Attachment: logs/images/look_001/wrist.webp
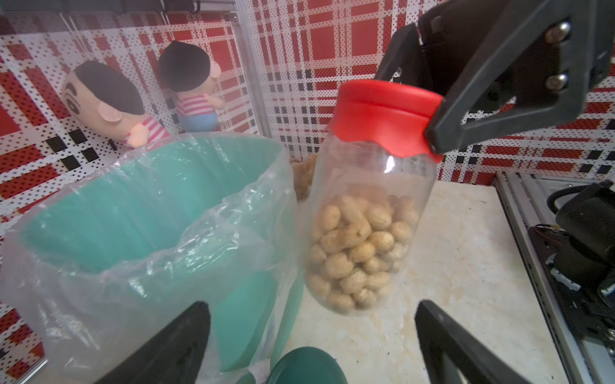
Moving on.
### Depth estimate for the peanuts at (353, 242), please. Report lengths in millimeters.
Depth: 123 mm.

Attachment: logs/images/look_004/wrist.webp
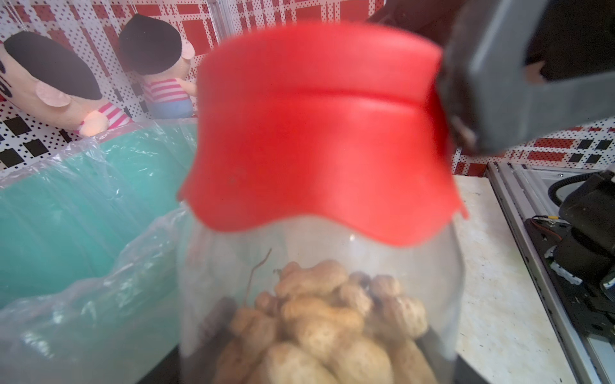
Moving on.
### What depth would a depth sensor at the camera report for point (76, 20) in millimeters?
Around 359 mm.

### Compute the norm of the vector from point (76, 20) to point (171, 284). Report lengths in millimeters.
I get 519 mm.

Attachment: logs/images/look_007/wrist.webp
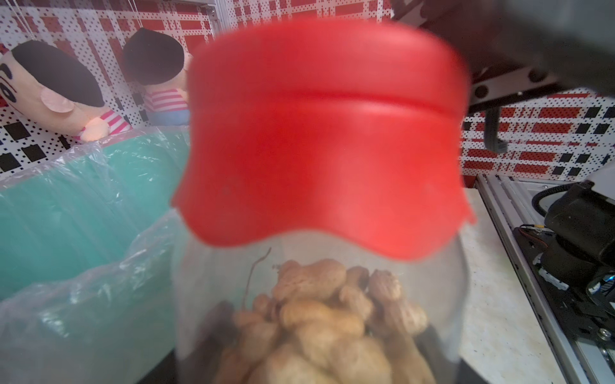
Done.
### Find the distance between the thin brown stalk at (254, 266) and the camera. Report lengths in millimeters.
53 mm or so.

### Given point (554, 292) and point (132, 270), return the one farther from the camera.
That's point (554, 292).

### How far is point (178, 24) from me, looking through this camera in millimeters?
Maybe 520 mm.

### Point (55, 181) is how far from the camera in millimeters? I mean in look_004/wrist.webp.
The depth is 209 mm.

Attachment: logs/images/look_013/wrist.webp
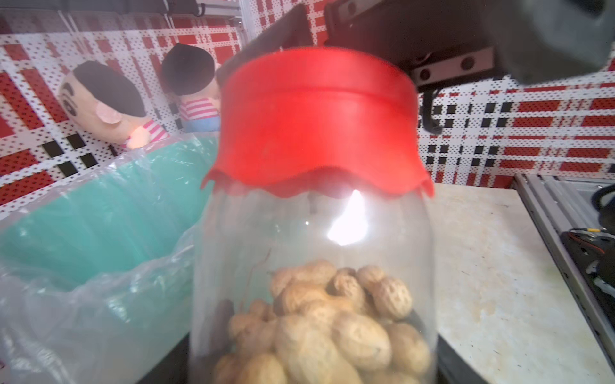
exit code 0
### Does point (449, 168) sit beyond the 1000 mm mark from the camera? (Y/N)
N

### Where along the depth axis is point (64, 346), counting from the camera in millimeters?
Estimated at 111 mm.

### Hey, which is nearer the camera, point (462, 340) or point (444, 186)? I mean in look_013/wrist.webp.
Should be point (462, 340).

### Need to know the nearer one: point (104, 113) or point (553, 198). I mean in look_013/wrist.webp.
I'd say point (104, 113).

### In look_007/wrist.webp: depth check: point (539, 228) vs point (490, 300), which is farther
Point (539, 228).

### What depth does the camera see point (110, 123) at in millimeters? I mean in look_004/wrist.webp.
About 335 mm.

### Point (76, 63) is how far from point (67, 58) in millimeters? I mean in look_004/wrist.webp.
Approximately 9 mm.

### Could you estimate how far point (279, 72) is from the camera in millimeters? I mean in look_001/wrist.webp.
697 mm or so.

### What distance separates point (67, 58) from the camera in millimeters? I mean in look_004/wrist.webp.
About 293 mm from the camera.

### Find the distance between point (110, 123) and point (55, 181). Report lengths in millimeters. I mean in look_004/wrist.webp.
Just about 167 mm.

